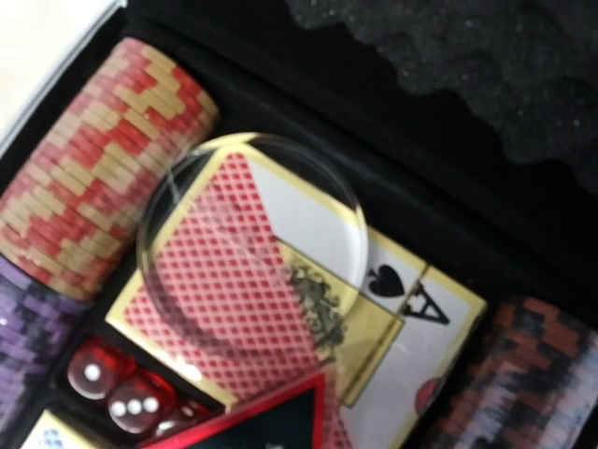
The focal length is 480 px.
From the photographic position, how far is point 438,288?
13.3 centimetres

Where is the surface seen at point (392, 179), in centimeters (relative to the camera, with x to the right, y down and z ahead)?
(2.6, -1.2, 12.6)

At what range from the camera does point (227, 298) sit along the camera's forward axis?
12.8 cm

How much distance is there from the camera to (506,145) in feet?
0.40

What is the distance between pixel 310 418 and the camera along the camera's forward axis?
121 millimetres

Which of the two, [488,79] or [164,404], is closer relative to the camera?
[488,79]

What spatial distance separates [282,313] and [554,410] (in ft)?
0.26

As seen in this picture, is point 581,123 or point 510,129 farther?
point 510,129

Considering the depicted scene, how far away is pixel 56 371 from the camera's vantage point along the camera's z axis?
0.13 metres

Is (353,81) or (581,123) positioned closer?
(581,123)

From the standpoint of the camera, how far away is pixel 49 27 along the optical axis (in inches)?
6.70

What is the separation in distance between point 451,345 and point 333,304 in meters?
0.04

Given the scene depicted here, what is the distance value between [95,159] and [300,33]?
6.5 cm

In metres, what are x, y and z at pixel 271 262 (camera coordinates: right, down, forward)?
(-0.006, 0.010, 0.129)

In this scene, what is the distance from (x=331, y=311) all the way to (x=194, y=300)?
37 mm

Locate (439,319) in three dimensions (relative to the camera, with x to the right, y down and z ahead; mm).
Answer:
(41, 27, 131)

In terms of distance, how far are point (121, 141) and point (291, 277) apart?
58 millimetres

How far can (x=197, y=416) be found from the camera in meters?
0.13

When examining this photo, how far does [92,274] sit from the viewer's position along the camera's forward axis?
0.402 ft

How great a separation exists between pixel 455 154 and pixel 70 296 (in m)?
0.11

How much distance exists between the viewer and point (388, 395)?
0.13 meters
